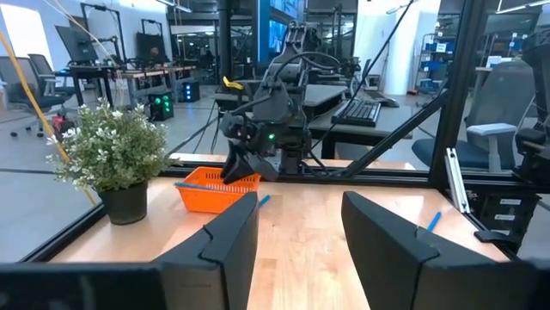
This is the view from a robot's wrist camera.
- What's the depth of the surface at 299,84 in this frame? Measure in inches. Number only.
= 20.7
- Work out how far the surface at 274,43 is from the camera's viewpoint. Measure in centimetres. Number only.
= 115.4
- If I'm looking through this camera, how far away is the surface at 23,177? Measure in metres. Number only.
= 2.786
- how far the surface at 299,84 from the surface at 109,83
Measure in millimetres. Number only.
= 4190
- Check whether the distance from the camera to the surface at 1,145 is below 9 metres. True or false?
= True
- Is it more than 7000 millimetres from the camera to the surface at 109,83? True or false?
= False
